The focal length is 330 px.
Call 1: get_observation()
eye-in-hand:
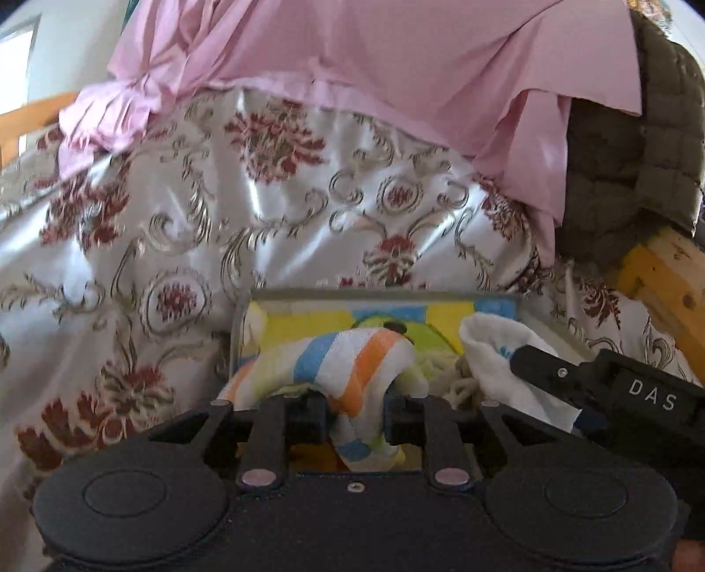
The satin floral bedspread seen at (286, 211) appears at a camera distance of 14.7 inches.
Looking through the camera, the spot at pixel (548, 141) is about 18.8 inches away.
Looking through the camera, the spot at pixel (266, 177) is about 15.0 inches away.
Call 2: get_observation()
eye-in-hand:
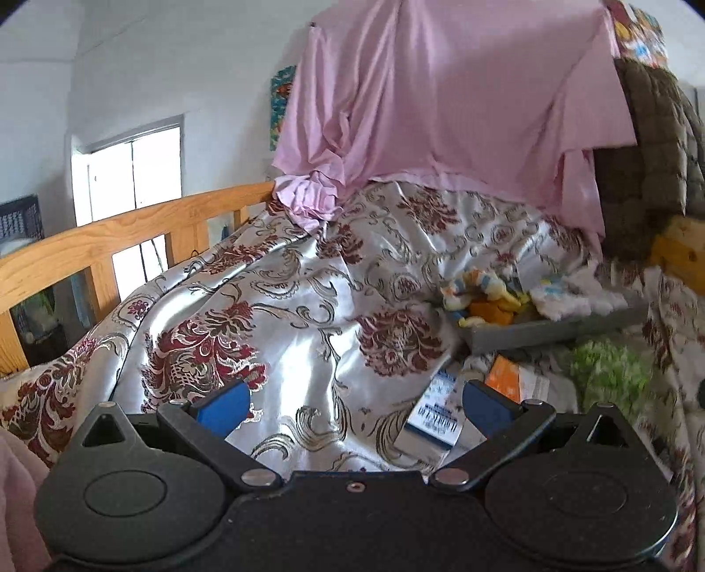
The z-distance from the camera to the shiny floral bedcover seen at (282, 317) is 15.3 inches.
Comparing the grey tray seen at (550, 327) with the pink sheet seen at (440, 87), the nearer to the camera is the grey tray.
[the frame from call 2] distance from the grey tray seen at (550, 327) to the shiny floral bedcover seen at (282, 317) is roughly 14.2 inches
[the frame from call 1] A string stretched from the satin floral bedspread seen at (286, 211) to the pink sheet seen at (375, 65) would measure 20.4 inches.
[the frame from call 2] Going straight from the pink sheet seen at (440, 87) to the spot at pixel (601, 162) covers 24.0 inches.
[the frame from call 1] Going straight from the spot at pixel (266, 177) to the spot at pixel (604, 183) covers 23.9 inches.
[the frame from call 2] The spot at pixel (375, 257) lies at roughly 26.4 inches from the camera.
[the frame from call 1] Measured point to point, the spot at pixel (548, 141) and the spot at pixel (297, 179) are 18.1 inches apart.
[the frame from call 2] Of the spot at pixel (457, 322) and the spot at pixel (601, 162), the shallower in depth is the spot at pixel (457, 322).
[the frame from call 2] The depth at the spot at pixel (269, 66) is 43.4 inches.
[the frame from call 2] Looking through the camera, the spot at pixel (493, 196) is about 32.8 inches away.
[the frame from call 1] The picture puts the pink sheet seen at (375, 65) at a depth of 24.3 inches.
